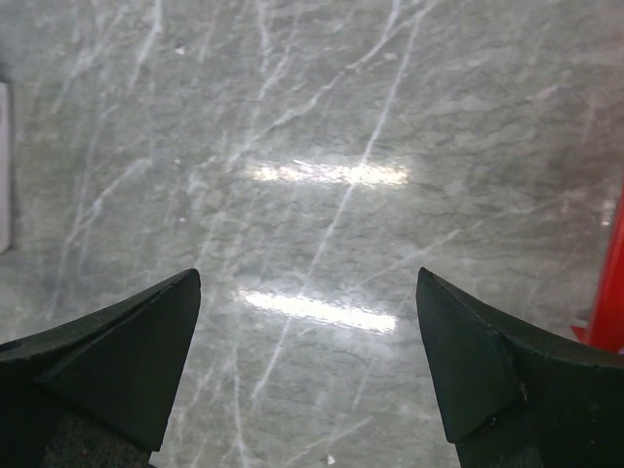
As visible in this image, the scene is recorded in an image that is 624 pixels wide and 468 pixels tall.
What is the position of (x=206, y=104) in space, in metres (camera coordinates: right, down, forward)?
(-0.103, -0.115, 0.345)

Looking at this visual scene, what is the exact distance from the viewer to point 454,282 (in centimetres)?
26.2

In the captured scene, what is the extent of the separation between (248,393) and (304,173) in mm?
198

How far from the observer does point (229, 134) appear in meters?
0.34

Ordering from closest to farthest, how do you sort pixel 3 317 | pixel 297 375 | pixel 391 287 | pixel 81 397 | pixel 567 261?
1. pixel 81 397
2. pixel 567 261
3. pixel 391 287
4. pixel 297 375
5. pixel 3 317

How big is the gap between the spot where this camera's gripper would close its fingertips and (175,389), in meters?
0.06

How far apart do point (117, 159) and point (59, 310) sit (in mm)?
198

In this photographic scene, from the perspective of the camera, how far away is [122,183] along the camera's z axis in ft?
1.29

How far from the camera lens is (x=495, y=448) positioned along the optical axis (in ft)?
0.27

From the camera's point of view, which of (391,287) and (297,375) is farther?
(297,375)

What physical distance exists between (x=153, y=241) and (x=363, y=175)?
22.3 centimetres

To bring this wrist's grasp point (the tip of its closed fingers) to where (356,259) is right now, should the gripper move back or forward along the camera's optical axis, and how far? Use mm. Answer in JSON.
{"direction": "forward", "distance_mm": 142}

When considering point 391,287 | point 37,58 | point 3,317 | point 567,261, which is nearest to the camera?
point 567,261

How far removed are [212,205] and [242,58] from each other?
130 millimetres

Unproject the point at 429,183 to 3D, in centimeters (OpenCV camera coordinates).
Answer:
(7.7, -3.4, 26.7)

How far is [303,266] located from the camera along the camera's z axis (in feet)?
1.02

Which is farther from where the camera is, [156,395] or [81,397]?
[156,395]

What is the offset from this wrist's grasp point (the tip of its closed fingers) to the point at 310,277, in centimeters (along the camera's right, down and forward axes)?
(-0.2, 1.8, 15.8)

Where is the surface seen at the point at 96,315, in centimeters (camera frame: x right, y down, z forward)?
(-5.8, 2.2, 9.9)

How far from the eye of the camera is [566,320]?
0.23m

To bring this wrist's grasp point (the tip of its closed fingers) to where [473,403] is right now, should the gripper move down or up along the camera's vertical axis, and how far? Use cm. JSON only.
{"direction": "down", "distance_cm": 2.3}

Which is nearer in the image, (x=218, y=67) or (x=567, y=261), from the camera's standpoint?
(x=567, y=261)

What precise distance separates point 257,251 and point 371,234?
0.10m

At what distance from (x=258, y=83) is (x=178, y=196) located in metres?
0.13

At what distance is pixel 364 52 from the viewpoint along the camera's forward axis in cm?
28.3

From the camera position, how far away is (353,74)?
0.943 feet

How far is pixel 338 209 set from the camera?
0.30 m
